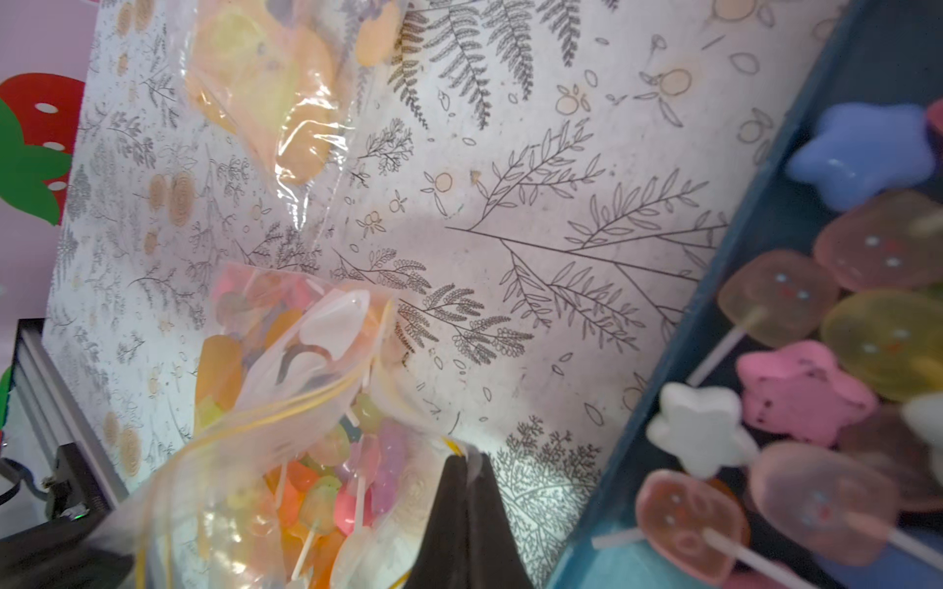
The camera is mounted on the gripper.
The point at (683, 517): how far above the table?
Approx. 2 centimeters.
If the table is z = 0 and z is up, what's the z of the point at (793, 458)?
Approx. 2 centimeters.
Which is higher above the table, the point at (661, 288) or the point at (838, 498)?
The point at (838, 498).
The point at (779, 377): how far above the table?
Approx. 2 centimeters.
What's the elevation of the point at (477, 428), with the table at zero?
Approx. 0 centimeters.
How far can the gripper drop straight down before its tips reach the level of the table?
Approx. 4 centimeters.
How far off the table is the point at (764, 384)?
Approx. 2 centimeters.
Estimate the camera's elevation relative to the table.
Approx. 12 centimeters.
